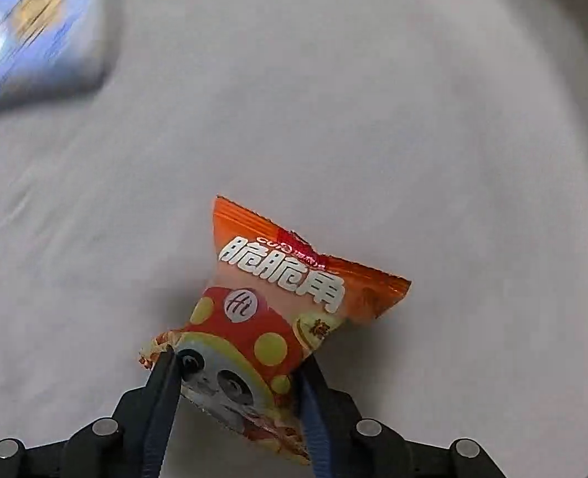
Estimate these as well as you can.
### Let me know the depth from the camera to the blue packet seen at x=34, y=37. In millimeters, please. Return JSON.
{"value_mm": 133}

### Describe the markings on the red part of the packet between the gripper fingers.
The red part has round yellow spots on it.

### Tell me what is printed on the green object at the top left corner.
That object is blue, not green.

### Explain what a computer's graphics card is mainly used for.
A graphics card is mainly used to render images and video for display on a screen.

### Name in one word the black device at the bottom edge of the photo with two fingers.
Gripper

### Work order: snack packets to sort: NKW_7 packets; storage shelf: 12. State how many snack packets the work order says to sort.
The work order says to sort NKW_7 packets.

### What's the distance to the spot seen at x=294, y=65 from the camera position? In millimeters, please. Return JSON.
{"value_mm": 142}

